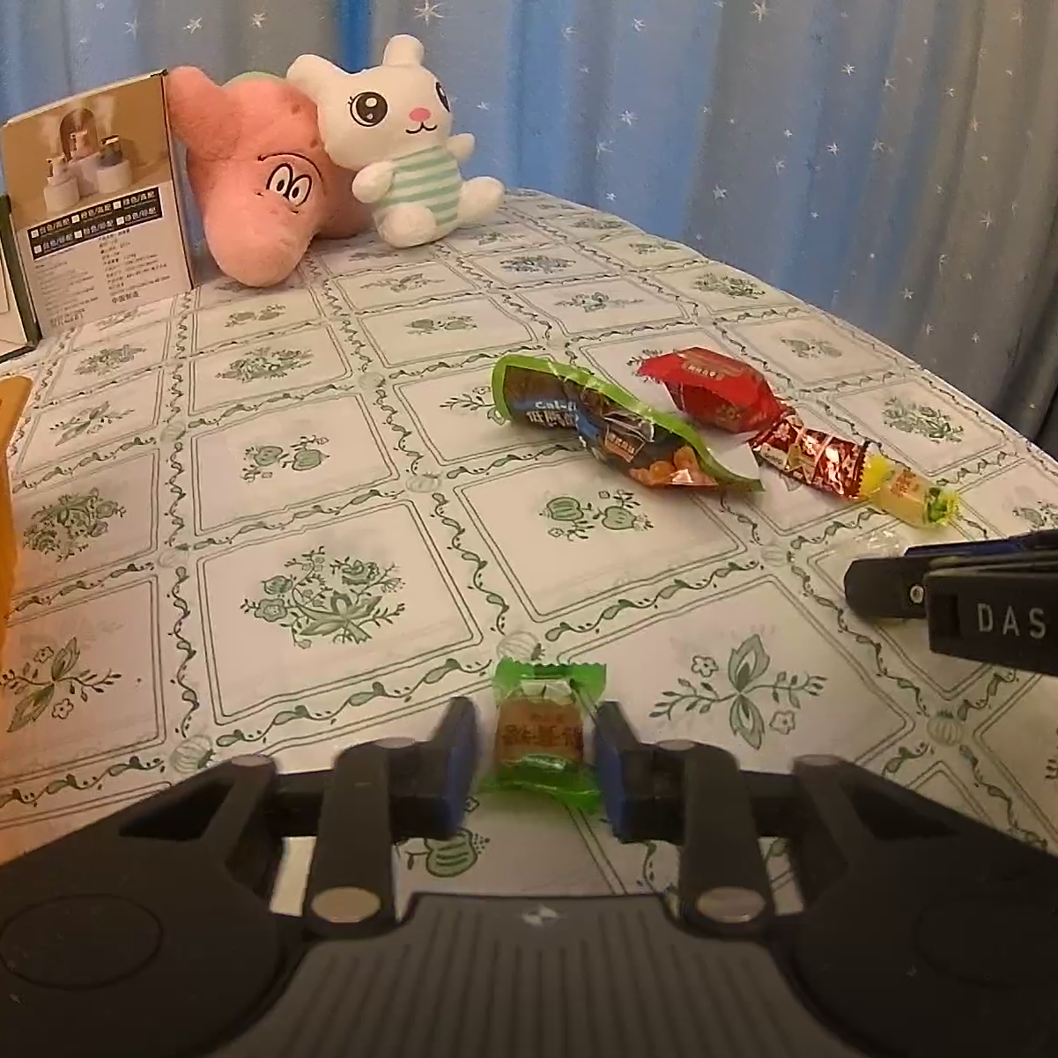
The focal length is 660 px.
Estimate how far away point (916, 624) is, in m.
0.200
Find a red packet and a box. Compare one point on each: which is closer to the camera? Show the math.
Red packet: at (711, 388), depth ~ 24.8 cm
Box: at (99, 203), depth ~ 34.9 cm
Comparison: 24.8 < 34.9
Closer to the camera: red packet
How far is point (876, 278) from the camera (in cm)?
89.6
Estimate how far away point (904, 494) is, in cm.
23.7
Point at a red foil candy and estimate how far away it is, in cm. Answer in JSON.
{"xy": [812, 455], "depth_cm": 25.1}
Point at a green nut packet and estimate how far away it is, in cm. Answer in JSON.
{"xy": [618, 432], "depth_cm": 24.4}
